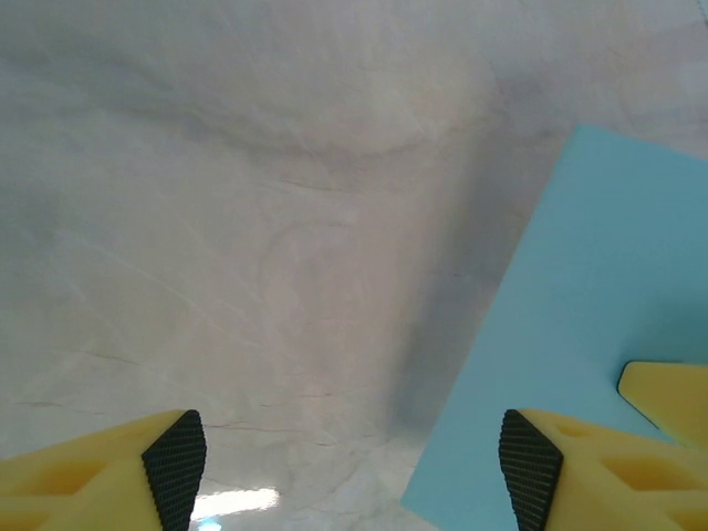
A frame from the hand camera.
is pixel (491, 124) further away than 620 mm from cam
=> No.
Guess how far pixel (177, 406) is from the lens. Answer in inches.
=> 6.0 in.
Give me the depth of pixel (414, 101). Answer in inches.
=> 8.4 in.
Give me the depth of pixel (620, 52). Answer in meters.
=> 0.357 m.
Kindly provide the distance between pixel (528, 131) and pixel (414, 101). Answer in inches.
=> 4.2 in.
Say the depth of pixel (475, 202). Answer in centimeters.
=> 25.1 cm.
